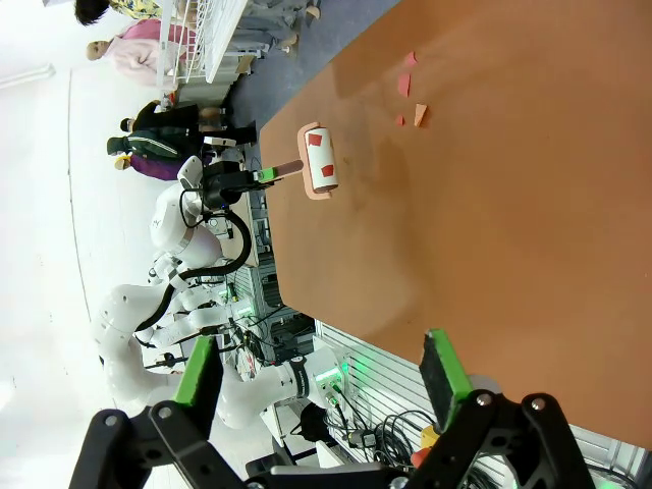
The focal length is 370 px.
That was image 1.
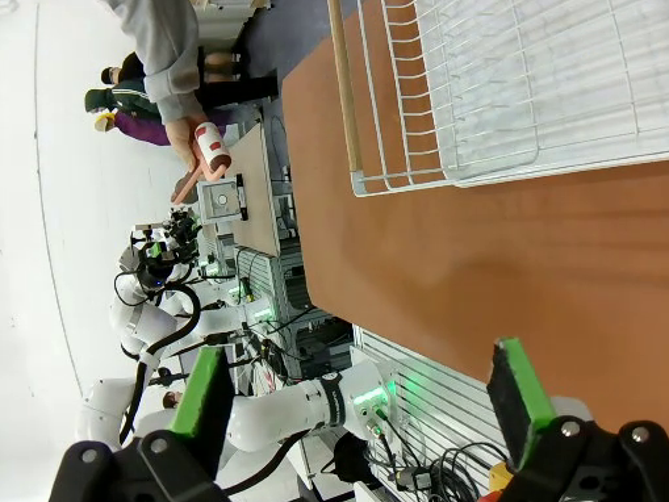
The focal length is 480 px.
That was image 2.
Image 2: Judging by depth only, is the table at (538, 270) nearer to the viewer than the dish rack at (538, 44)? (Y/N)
N
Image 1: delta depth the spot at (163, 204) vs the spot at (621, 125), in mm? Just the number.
485
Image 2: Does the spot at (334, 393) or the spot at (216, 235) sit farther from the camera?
spot at (216, 235)
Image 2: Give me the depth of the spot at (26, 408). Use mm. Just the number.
2946
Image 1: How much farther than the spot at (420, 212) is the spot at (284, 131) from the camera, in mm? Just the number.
446
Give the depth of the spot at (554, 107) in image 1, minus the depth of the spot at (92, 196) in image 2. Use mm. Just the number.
-2870
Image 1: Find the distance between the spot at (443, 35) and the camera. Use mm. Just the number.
423
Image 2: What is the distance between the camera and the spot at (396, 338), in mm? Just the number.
819
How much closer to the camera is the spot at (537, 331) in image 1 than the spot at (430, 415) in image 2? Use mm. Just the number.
565
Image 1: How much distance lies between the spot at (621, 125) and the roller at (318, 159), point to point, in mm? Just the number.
464
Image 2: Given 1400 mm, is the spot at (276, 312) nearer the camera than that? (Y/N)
N
